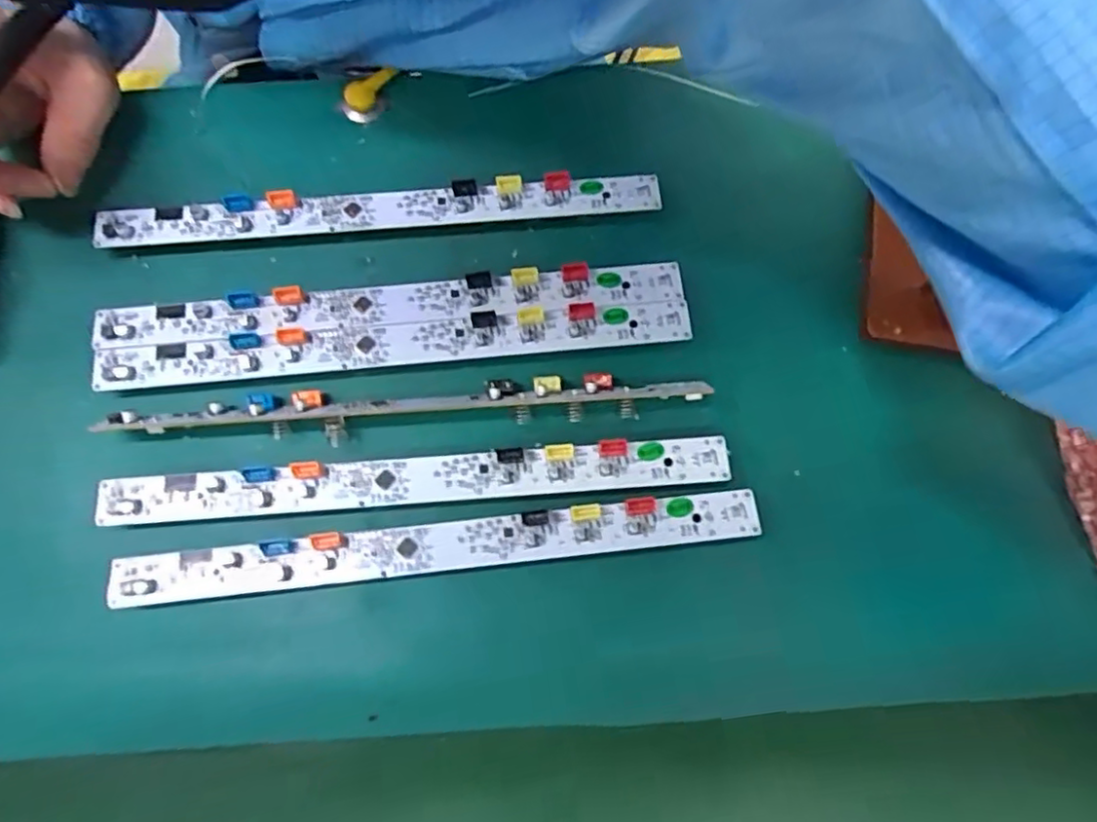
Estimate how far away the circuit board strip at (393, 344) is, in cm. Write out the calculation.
Edge pixels: (92, 371), (687, 318)
Actual span ≈ 29.4 cm
Span in the image = √((687 − 92)² + (371 − 318)²) = 597 px
Focal length ≈ 630 px
Depth = focal length × actual span / span in the image = 630 × 29.4 / 597 = 31.0 cm
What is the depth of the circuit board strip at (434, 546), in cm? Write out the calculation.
Edge pixels: (107, 585), (756, 512)
Actual span ≈ 29.5 cm
Span in the image = √((756 − 107)² + (585 − 512)²) = 653 px
Depth = focal length × actual span / span in the image = 630 × 29.5 / 653 = 28.5 cm
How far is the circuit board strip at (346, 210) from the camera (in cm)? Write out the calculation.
Edge pixels: (94, 227), (660, 189)
Actual span ≈ 29.5 cm
Span in the image = √((660 − 94)² + (227 − 189)²) = 567 px
Depth = focal length × actual span / span in the image = 630 × 29.5 / 567 = 32.8 cm
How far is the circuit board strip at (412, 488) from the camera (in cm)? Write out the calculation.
Edge pixels: (97, 503), (727, 457)
Actual span ≈ 29.2 cm
Span in the image = √((727 − 97)² + (503 − 457)²) = 632 px
Depth = focal length × actual span / span in the image = 630 × 29.2 / 632 = 29.1 cm
